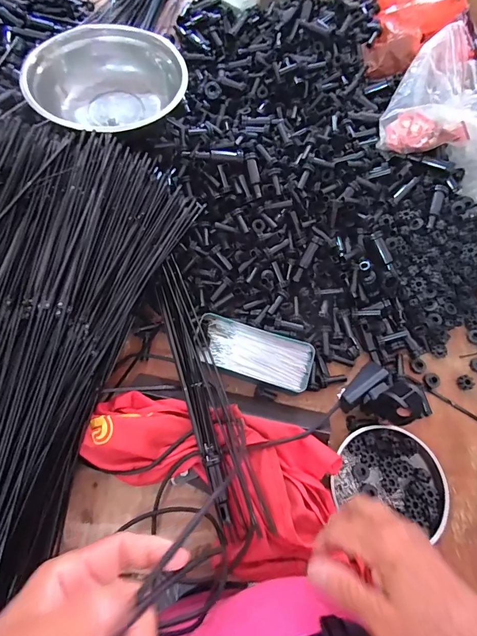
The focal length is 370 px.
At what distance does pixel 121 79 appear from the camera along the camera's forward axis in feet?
1.89

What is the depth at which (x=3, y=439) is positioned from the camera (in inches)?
14.47

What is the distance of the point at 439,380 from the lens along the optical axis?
50.0cm

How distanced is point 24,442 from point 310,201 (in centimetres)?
44.3

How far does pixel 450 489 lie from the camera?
1.525ft

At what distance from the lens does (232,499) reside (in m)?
0.42

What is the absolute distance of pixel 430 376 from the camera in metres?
0.50

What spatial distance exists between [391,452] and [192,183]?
440 mm

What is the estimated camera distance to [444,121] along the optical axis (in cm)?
50.1

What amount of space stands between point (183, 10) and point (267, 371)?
0.76m

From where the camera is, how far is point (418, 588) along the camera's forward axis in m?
0.26

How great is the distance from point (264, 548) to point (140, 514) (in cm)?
14.7

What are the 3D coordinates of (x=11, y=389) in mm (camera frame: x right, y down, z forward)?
(-227, 70, 374)

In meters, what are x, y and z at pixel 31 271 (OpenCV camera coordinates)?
(-0.223, -0.051, 0.393)

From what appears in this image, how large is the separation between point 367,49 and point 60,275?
1.999ft

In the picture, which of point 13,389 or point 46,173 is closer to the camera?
point 13,389

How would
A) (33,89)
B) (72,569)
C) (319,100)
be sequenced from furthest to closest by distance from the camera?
(319,100)
(33,89)
(72,569)

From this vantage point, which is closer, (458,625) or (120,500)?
(458,625)

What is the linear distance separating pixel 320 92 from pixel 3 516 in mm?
662

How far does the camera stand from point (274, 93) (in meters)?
0.57

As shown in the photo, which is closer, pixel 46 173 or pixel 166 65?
pixel 46 173

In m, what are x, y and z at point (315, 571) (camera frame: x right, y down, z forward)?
(0.058, 0.188, 0.291)

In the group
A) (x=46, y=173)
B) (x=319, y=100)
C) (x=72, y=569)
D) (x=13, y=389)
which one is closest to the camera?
(x=72, y=569)
